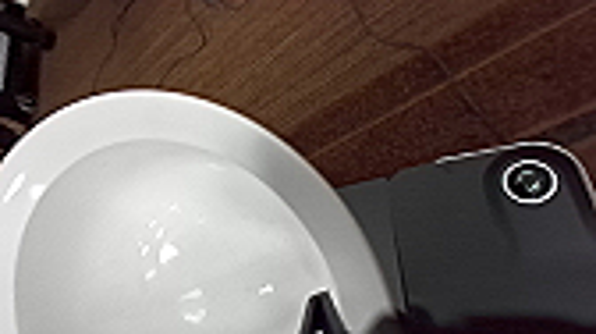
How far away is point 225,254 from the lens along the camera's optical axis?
168 millimetres

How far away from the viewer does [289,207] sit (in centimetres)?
13.7

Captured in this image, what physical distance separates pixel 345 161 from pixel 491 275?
486 mm

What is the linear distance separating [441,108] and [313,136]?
1.095ft

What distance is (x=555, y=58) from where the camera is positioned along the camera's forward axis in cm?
62.8

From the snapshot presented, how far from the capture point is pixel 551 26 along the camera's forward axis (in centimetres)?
64.0

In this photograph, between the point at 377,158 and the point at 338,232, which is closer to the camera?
the point at 338,232

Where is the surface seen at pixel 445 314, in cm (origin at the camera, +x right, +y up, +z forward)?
(18.5, -18.5, 40.0)

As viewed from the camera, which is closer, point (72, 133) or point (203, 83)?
point (72, 133)

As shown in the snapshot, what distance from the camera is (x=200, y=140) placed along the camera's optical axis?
138 millimetres

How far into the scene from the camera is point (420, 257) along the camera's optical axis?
433mm

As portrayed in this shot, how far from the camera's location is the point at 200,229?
171 millimetres

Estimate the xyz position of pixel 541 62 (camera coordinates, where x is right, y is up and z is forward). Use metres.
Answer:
(0.487, 0.210, 0.640)

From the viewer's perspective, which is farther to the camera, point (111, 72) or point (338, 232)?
point (111, 72)

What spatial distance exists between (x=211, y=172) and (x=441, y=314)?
38.1 cm

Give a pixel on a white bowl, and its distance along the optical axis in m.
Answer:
[168, 222], 0.174 m

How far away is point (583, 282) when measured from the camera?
340mm

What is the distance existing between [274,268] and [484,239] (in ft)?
1.130
